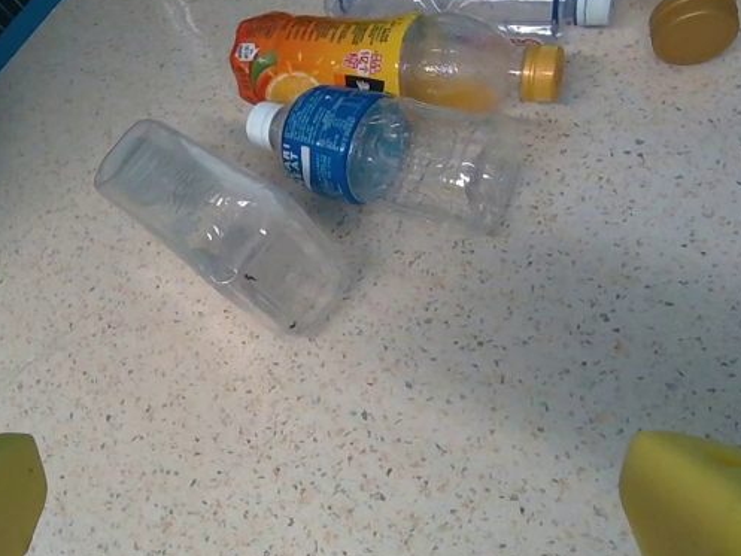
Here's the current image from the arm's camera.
Please give distance of the blue-labelled bottle at <436, 164> from the orange juice bottle at <443, 60>. Reply in plain English.
My estimate is 7.9 cm.
How wide does the blue-labelled bottle at <436, 164> measure? Reply in plain English.
I'd estimate 5.5 cm.
What is the longest measurement of the blue-labelled bottle at <436, 164>? Reply in plain English.
Roughly 16.3 cm at its longest.
For the blue-labelled bottle at <436, 164> and the orange juice bottle at <443, 60>, which is farther from the camera? Reply in plain English.
I think the orange juice bottle.
What depth does the camera see the label at <287, 54> at? Reply in plain English.
I'd estimate 36.2 cm.
